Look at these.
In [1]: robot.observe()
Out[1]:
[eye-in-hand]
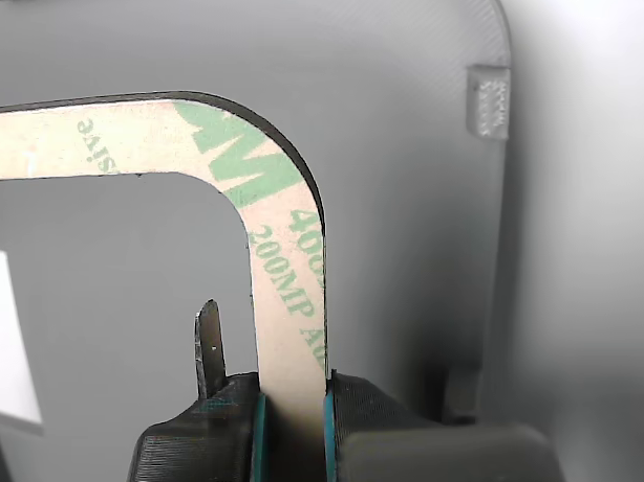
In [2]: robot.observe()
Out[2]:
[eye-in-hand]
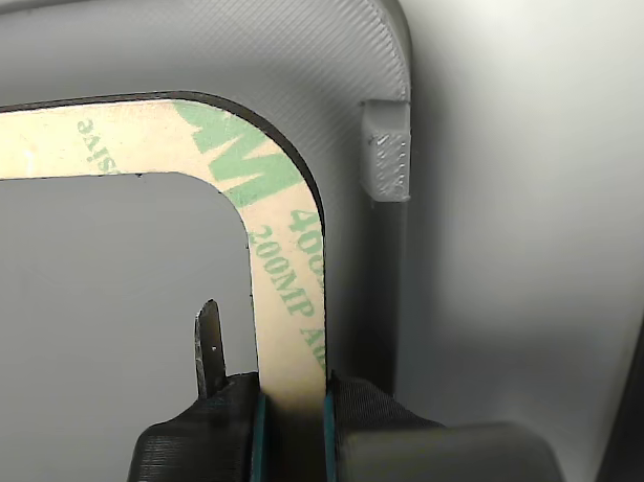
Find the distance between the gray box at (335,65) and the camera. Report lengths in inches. Approximately 5.3 inches.
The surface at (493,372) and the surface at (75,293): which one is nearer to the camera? The surface at (75,293).
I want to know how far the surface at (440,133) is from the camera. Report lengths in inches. Approximately 7.5 inches.
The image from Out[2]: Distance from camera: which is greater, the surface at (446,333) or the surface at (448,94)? The surface at (446,333).
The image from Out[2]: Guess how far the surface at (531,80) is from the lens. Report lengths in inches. Approximately 7.1 inches.
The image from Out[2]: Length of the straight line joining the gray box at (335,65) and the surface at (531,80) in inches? Approximately 2.8 inches.
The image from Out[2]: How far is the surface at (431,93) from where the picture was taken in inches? Approximately 7.3 inches.
